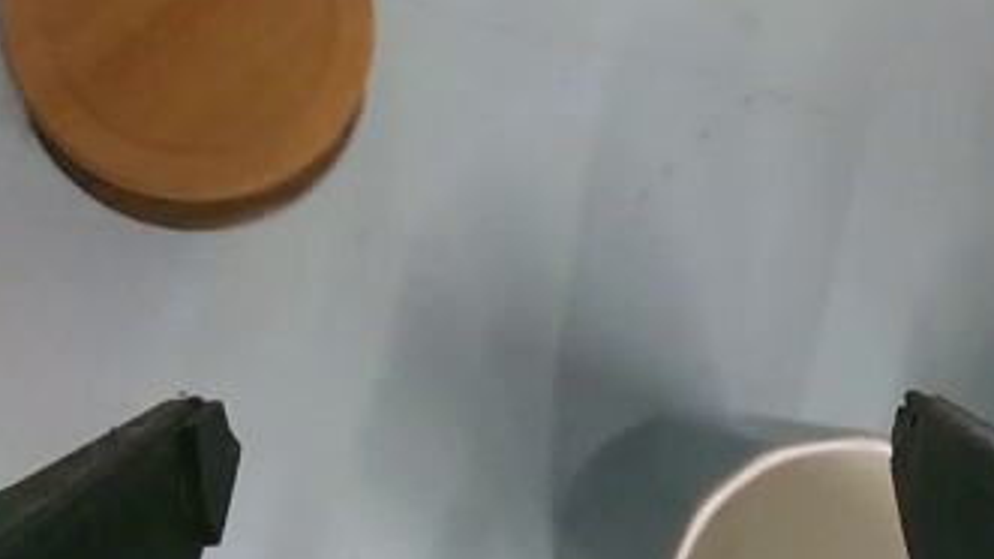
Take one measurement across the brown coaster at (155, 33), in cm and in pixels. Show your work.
Actual size: about 8.8 cm
Edge pixels: (1, 33), (370, 33)
Apparent size = 370 - 1 = 369 px
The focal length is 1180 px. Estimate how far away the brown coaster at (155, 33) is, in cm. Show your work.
Distance from the camera = focal length * actual size / apparent size = 1180 * 8.8 / 369 = 28.1 cm
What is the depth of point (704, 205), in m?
0.360
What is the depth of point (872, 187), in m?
0.375
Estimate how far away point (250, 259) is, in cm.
32.3
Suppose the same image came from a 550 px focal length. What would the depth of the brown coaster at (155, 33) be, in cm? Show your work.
Distance from the camera = focal length * actual size / apparent size = 550 * 8.8 / 369 = 13.1 cm
